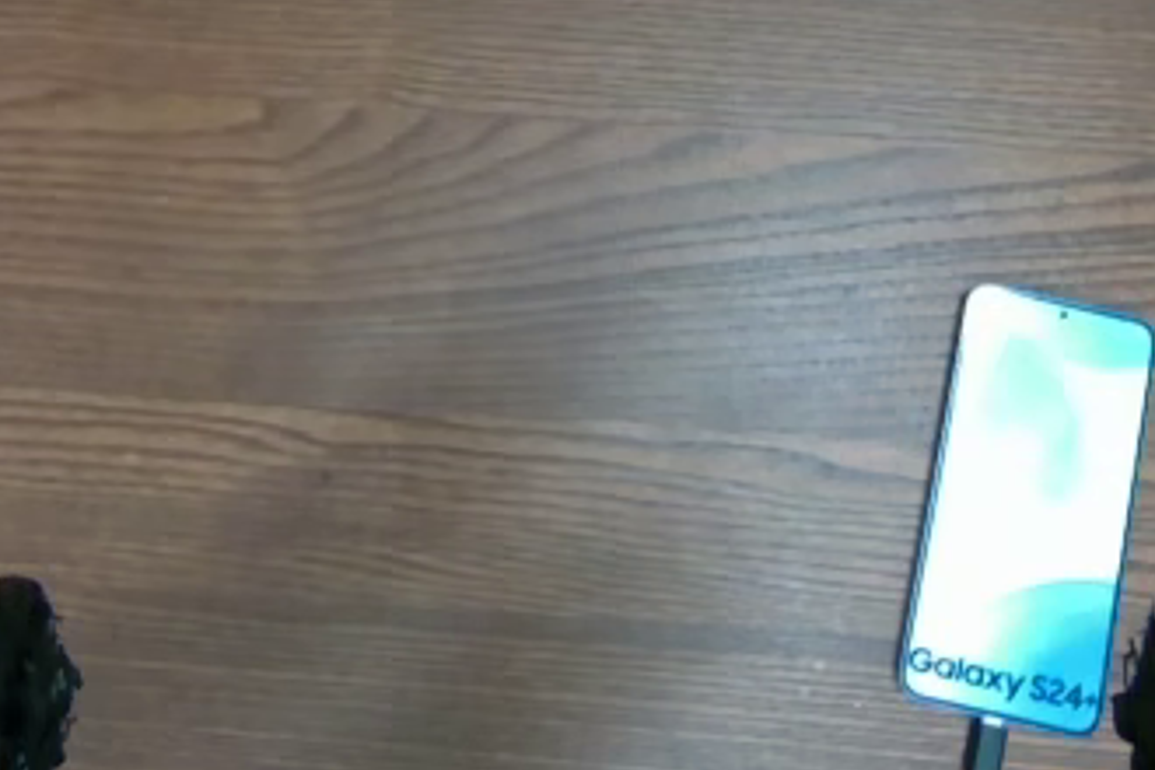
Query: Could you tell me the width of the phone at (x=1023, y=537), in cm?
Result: 7.5
